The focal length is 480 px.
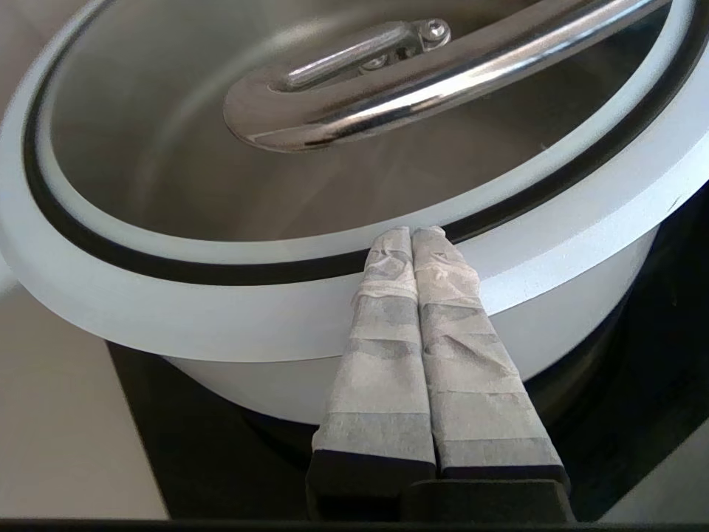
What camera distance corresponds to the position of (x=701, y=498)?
181mm

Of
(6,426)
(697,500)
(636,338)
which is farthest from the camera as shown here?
(6,426)

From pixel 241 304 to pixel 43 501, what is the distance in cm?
20.4

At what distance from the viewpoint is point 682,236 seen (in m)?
0.240

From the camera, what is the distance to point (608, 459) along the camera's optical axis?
7.73 inches

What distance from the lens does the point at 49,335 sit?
309mm

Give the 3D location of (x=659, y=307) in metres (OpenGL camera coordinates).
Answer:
(0.147, -0.020, -0.224)

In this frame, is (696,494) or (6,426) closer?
(696,494)

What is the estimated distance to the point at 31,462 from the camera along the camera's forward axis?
10.26 inches

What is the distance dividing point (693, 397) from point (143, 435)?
26.5 centimetres

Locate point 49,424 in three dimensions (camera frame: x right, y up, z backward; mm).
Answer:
(-171, -89, -272)

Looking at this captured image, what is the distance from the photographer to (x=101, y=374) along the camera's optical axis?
0.282 meters

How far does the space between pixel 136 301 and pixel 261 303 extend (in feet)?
0.129

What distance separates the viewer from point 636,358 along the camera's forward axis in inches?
8.44

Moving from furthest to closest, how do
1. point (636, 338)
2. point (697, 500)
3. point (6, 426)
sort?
1. point (6, 426)
2. point (636, 338)
3. point (697, 500)

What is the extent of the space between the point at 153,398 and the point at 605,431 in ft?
0.743

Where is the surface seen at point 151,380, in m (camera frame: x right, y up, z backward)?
(-0.113, -0.064, -0.269)

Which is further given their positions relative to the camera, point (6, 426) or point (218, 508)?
point (6, 426)

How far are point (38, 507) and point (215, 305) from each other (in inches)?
7.92

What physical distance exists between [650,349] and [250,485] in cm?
19.7

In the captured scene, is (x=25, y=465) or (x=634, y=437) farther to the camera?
(x=25, y=465)

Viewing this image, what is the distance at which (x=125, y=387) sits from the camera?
0.271 metres

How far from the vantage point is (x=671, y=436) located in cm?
19.5
